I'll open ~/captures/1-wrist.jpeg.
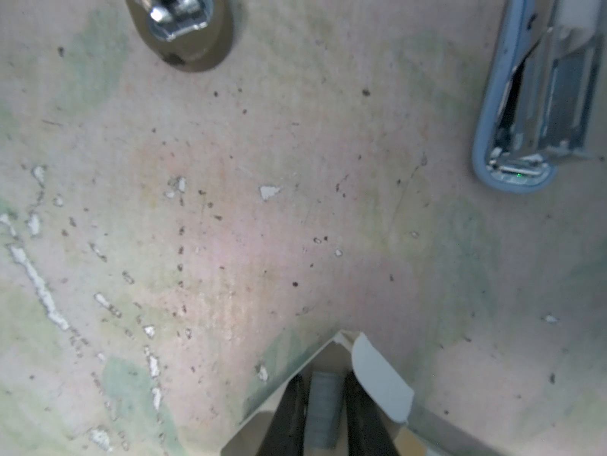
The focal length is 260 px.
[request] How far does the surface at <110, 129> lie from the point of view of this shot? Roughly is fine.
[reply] Looks like 0.09 m.
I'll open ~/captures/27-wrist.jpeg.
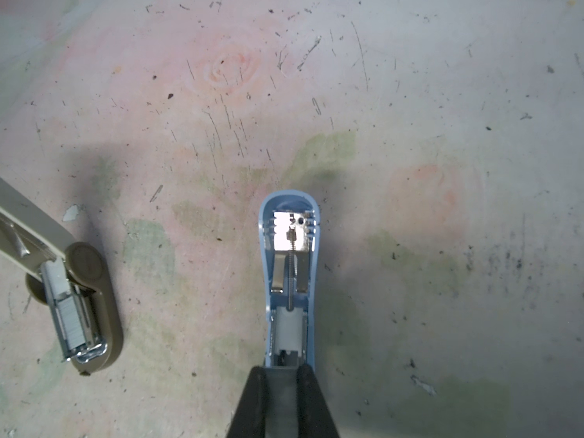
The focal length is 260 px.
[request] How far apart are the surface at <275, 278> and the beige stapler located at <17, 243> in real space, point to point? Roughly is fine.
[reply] It comes to 0.14 m.
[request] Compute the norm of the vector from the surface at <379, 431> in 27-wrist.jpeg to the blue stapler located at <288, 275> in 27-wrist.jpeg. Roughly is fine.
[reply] Close to 0.08 m.
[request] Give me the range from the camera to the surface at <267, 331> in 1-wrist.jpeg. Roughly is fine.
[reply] Somewhere near 0.09 m.
